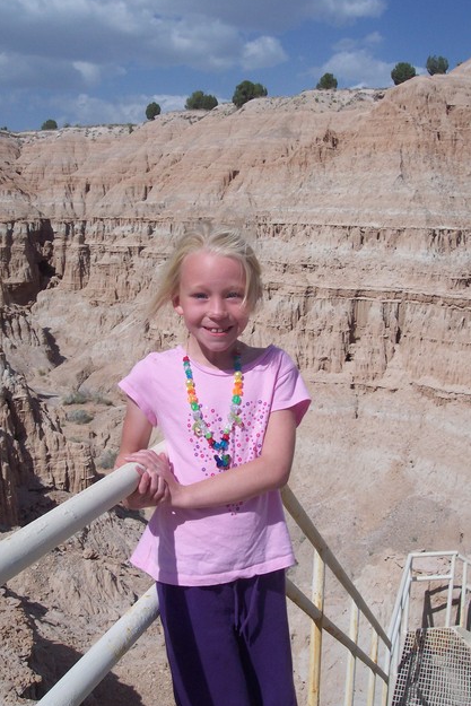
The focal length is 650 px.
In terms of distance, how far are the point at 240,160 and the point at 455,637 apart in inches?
1280

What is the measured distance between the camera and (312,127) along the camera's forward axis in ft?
120

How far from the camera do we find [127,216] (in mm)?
41057

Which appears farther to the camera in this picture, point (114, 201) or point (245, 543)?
point (114, 201)

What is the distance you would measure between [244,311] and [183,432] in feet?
1.78

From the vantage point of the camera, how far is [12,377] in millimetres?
17346

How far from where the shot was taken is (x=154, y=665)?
918 centimetres

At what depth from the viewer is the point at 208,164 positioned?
39203 mm

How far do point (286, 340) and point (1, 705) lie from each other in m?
20.8

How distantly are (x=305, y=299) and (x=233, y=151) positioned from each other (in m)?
16.3

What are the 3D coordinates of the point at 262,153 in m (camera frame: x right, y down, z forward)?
(1.50, -11.10, 36.39)

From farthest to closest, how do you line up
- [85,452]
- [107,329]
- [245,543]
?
[107,329] > [85,452] > [245,543]

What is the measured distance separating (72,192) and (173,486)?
154 feet

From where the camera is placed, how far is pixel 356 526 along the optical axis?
64.1 feet

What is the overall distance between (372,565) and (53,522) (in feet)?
50.7

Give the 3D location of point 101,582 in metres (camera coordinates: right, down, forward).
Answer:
(-2.41, 4.11, 11.71)

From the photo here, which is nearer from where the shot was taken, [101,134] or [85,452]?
[85,452]

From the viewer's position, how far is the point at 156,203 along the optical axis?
4034 centimetres

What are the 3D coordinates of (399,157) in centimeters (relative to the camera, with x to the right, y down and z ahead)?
(687, -820, 2752)

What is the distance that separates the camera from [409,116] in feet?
91.8

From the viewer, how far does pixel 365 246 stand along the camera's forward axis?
84.2 feet

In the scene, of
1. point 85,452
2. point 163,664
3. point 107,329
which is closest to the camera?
point 163,664

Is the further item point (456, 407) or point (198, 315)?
point (456, 407)
